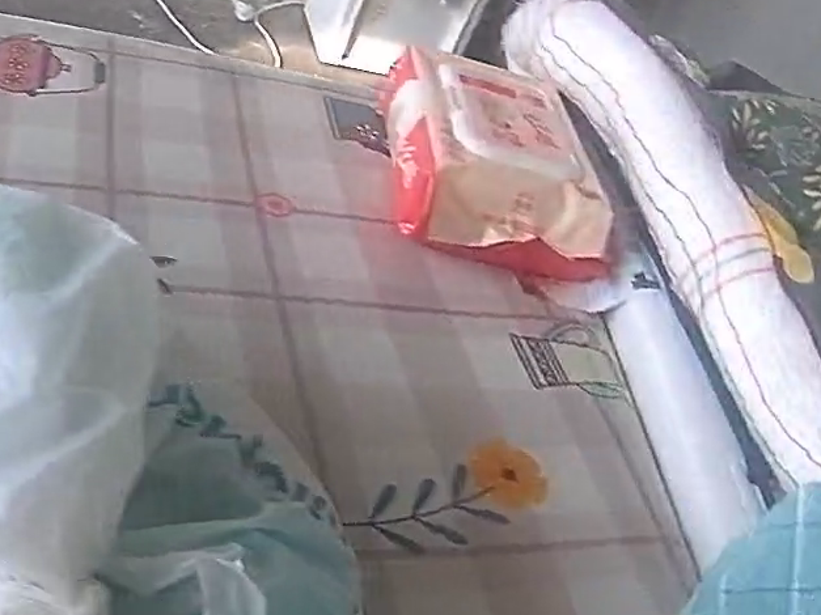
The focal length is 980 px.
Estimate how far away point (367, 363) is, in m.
0.45
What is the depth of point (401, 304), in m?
0.49
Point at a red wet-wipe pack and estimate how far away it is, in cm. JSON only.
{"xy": [489, 158], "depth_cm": 51.5}
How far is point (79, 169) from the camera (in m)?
0.46
